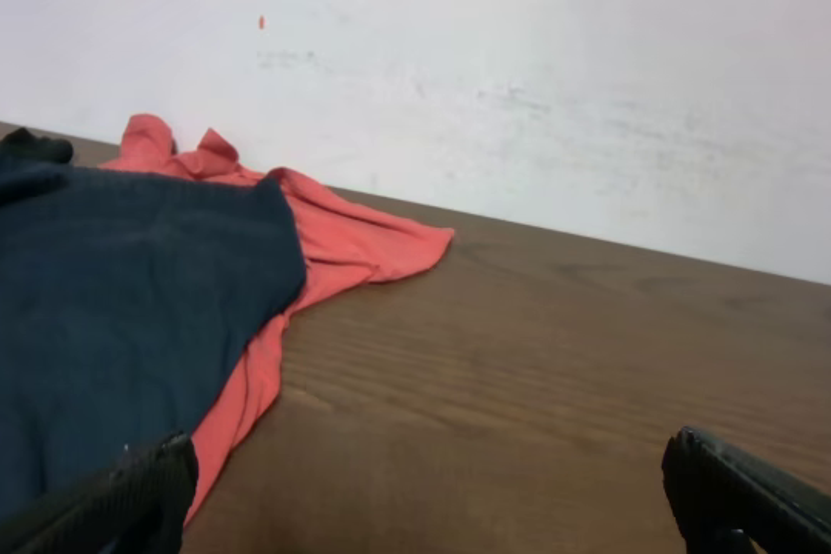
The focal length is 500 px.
<question>Say whether the navy garment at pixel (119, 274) is less than 700 millimetres from the pincer tips.</question>
<answer>Yep.</answer>
<question>Approach-axis distance from fingertips to the cloth at pixel (365, 246), please. Give it in millimeters. Digits only.</question>
<answer>373</answer>
<question>Measure the sideways offset of the cloth at pixel (365, 246) from the jaws. Give it in millimeters.</question>
<answer>66 to the left</answer>
